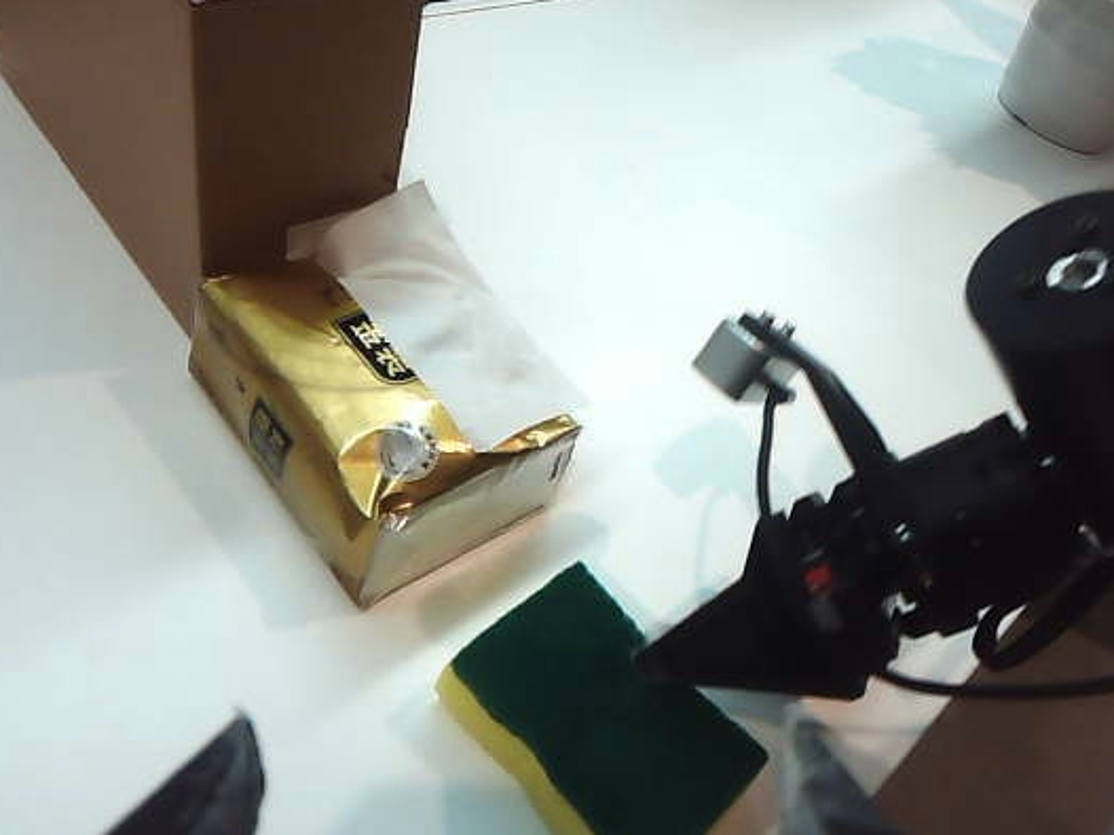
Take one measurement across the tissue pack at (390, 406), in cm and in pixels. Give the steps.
Actual size ≈ 13.9 cm
Edges: (290, 264), (484, 539)
Size in pixels = √((484 − 290)² + (539 − 264)²) = 337 px
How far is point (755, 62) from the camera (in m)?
0.816
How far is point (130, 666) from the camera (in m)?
0.331
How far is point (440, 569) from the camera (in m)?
0.393
